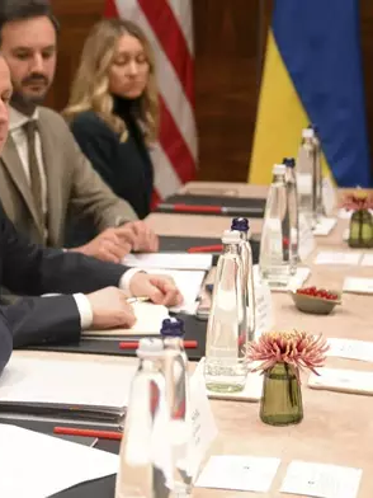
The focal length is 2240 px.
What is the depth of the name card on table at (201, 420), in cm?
319.7
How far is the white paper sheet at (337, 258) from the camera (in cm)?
638.5
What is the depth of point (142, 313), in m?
4.88
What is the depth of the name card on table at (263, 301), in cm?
470.2
